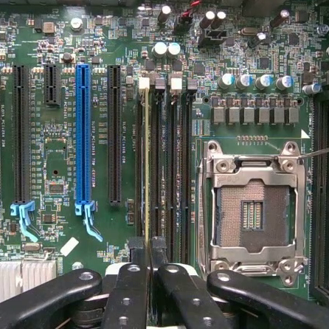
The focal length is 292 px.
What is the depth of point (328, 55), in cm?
20.3
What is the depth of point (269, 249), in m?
0.201
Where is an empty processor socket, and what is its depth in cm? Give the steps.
Position in the image: (251, 211)
Edges: (204, 213), (304, 213)
Span in pixels = 304 - 204 = 100 px
Real span ≈ 7.2 cm
Depth = focal length * real span / span in pixels = 292 * 7.2 / 100 = 21.0 cm
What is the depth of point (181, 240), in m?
0.199
